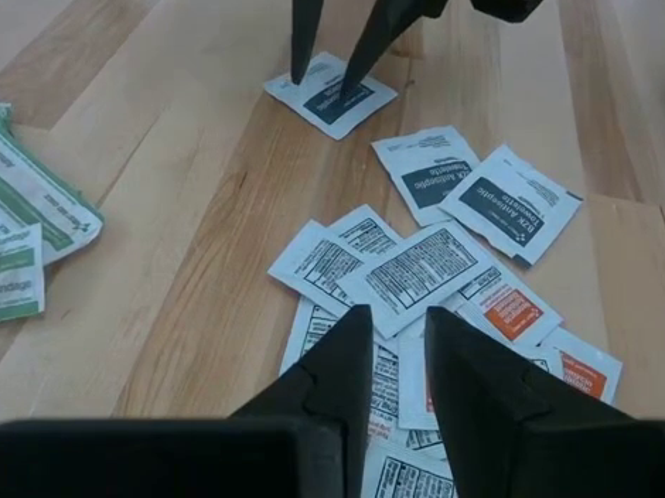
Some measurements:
* **wrist-cam fingertip alignment to the white antiseptic towelette packet @ (313, 96):** 3.2 centimeters to the left, 4.3 centimeters up
* **fingertips → the small pale packet @ (4, 299):** 14.3 centimeters
